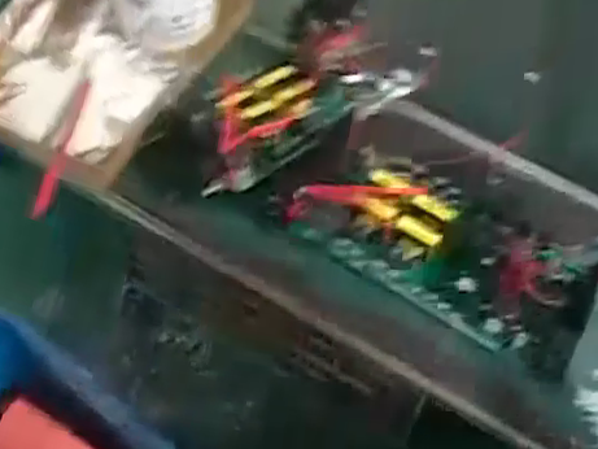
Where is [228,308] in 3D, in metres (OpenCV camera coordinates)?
(-0.132, 0.158, 1.580)

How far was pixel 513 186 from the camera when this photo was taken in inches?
33.32

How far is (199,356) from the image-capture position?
1.509 m

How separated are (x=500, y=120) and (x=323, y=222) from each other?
0.440 m

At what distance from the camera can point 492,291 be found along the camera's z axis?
0.779 meters

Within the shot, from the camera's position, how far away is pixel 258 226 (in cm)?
87.0

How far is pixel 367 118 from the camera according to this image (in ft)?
2.930

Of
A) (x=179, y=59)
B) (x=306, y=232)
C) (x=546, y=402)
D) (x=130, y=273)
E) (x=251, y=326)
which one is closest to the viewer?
(x=546, y=402)

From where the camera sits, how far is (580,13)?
0.954m

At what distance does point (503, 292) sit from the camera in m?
0.780

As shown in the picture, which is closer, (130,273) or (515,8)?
(515,8)

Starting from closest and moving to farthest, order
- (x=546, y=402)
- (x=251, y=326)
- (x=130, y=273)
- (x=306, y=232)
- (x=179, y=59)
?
(x=546, y=402) < (x=306, y=232) < (x=179, y=59) < (x=251, y=326) < (x=130, y=273)

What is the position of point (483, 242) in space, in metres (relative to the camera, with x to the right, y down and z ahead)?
(0.175, 0.017, 0.795)

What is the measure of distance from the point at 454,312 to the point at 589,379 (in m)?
0.132

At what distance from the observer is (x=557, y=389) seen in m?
0.740

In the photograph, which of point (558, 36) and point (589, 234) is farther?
point (558, 36)

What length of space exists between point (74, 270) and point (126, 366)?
256 mm

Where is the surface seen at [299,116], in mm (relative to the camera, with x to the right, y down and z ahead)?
(0, -111, 858)

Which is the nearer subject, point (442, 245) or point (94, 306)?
point (442, 245)

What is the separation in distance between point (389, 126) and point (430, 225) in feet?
0.497

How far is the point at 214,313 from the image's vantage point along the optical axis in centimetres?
160.7

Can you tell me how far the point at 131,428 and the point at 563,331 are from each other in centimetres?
74.0

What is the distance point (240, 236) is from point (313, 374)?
0.620 m
